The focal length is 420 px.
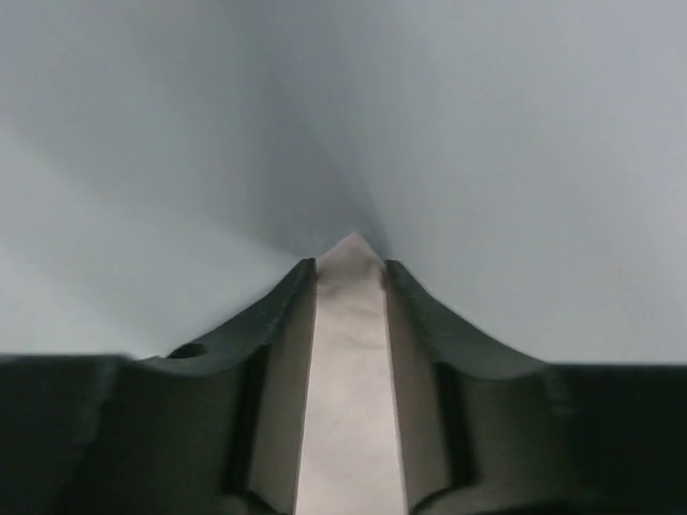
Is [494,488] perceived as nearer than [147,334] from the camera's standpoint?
Yes

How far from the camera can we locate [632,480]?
0.103 ft

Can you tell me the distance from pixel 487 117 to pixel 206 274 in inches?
4.50

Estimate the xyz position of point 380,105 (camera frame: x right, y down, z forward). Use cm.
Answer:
(1.0, -4.8, 13.0)

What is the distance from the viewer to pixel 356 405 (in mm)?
188

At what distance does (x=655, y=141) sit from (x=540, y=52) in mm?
45

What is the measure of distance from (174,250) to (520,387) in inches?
5.75

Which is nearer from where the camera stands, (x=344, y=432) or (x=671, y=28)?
(x=671, y=28)

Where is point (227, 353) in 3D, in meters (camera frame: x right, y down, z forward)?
(-0.020, 0.016, 0.070)

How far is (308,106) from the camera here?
0.434ft

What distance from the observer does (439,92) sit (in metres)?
0.127

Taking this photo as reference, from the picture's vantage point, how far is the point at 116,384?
0.035 metres

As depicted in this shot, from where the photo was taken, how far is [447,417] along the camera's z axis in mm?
60

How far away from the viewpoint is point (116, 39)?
129 mm

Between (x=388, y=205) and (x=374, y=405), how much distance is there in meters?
0.094

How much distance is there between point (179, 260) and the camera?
16.0cm

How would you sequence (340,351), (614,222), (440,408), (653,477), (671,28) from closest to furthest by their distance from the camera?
(653,477) < (440,408) < (671,28) < (614,222) < (340,351)

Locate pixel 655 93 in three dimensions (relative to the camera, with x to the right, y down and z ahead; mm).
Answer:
(90, -49, 121)

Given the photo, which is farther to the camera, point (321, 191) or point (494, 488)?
point (321, 191)

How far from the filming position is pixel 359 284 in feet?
0.525

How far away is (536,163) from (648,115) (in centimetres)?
3.4

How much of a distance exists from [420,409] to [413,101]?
9.1 centimetres

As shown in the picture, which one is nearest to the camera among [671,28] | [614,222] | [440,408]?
[440,408]
